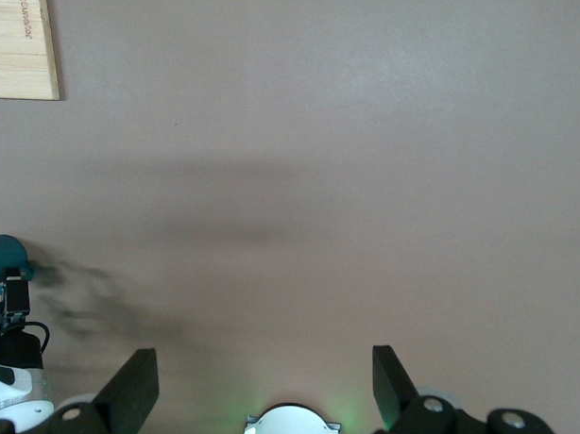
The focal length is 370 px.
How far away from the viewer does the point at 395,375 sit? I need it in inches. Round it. 5 inches
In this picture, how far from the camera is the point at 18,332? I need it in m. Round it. 0.50 metres
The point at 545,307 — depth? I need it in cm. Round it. 59 centimetres
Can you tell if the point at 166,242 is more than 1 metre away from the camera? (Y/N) N
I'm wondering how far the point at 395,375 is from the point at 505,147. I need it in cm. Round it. 52 centimetres
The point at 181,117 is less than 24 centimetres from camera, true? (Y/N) N
